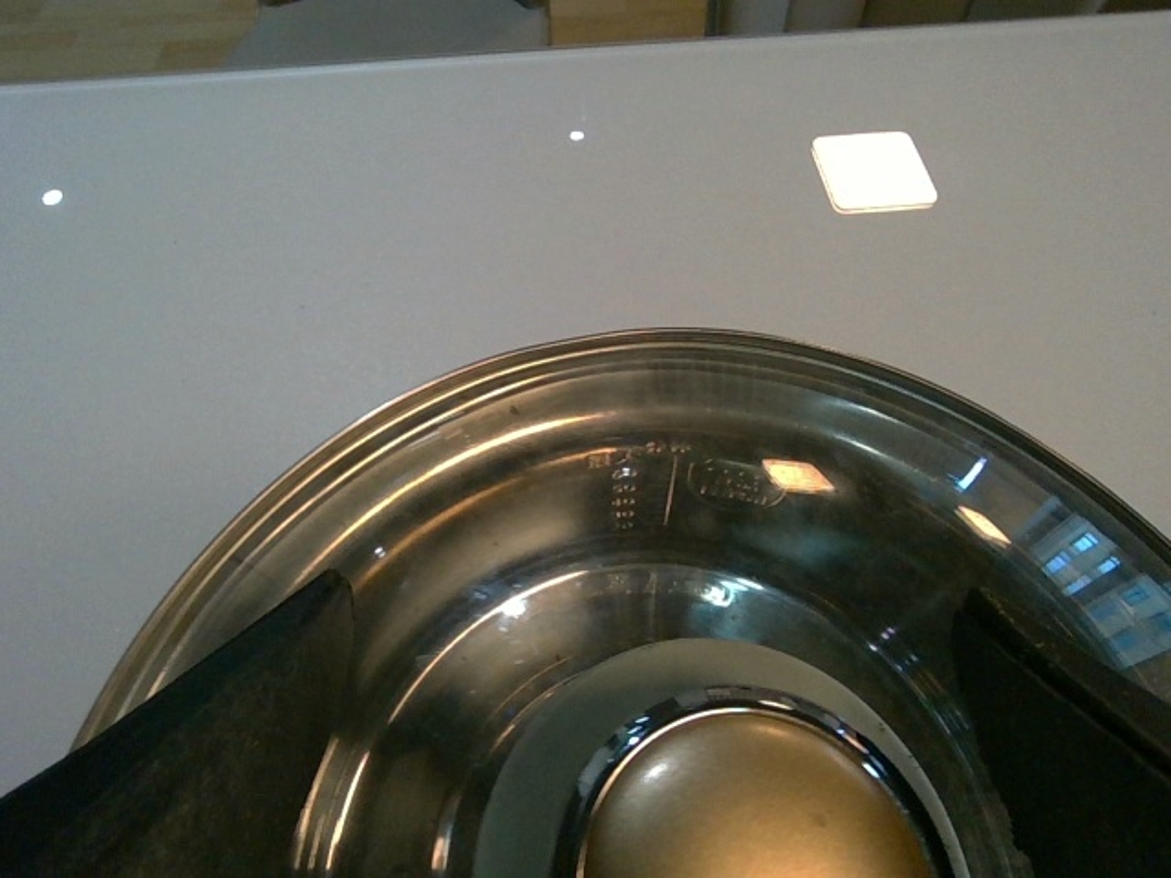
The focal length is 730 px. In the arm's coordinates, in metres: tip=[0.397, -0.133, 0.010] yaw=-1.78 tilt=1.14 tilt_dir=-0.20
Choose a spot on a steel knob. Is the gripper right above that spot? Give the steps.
Steel knob: at (751, 805)
Going straight down, the gripper lands at: (634, 675)
Offset right in the image ≈ 0.010 m
Offset up in the image ≈ -0.028 m
Image right, in the arm's axes = (cos(yaw), sin(yaw)) = (cos(-1.78), sin(-1.78)) = (-0.208, -0.978)
Image up, in the arm's axes = (-sin(yaw), cos(yaw)) = (0.978, -0.208)
Move = offset right · image right + offset up · image up = 0.010 · (-0.208, -0.978) + (-0.028) · (0.978, -0.208) = (-0.029, -0.004) m
New position = tip + move = (0.397, -0.133) + (-0.029, -0.004) = (0.368, -0.137) m
Length of the move = √((-0.029)² + (-0.004)²) = 0.029 m
Lined up (within 0.02 m)? 0.029 ≥ 0.02, so no
